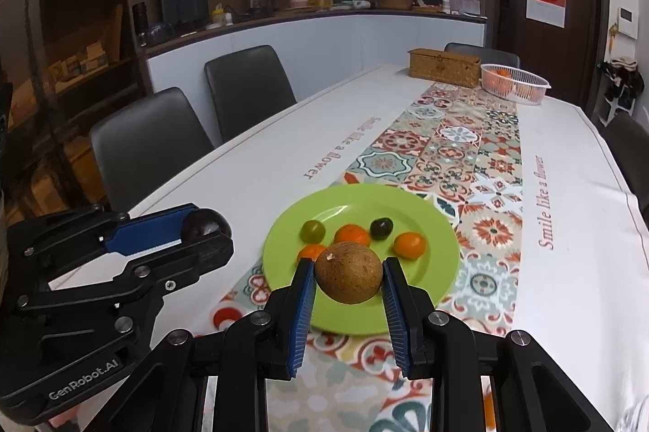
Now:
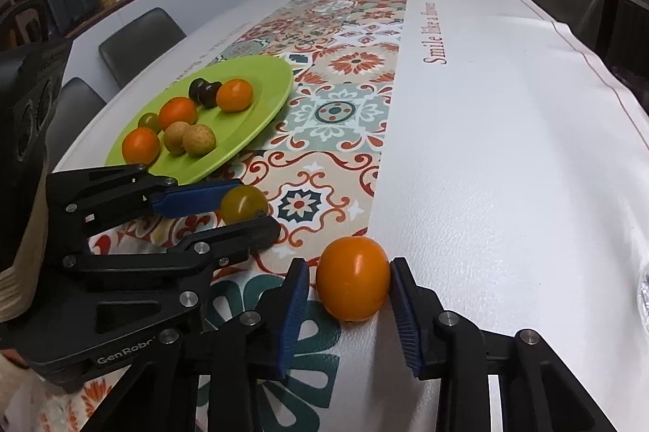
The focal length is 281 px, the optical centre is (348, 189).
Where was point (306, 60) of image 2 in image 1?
[453, 212]
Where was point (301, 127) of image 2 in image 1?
[461, 292]
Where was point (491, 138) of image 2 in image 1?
[570, 325]
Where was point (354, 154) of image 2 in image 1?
[496, 326]
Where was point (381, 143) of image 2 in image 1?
[511, 320]
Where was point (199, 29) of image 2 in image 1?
[319, 97]
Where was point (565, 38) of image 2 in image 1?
[633, 217]
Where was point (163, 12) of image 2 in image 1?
[273, 51]
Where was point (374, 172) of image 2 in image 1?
hidden
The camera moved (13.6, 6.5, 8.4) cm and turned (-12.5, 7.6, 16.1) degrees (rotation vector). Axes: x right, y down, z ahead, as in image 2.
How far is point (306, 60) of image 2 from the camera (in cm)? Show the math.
In image 1: (453, 212)
Lens distortion: too large to triangulate
Depth by eye ≈ 29.6 cm
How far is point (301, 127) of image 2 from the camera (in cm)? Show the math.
In image 1: (461, 292)
Lens distortion: too large to triangulate
Depth by eye ≈ 21.3 cm
